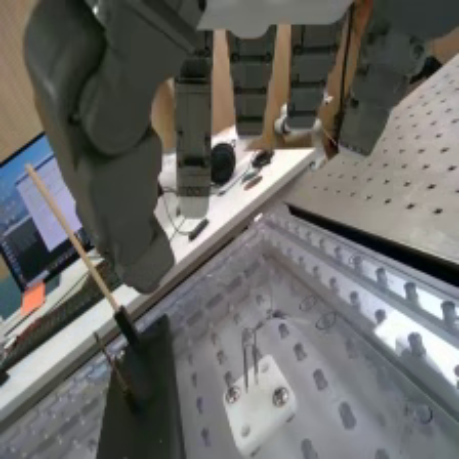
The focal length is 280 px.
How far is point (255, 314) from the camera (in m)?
0.253
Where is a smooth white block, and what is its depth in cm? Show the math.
Location: (257, 412)
Opposite edges: (236, 383), (277, 429)
Apparent size = sqrt((277 - 236)^2 + (429 - 383)^2) = 62 px
Real size ≈ 3.8 cm
Distance = focal length * real size / apparent size = 280 * 3.8 / 62 = 17.2 cm
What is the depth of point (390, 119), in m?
0.424
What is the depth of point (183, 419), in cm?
20.6
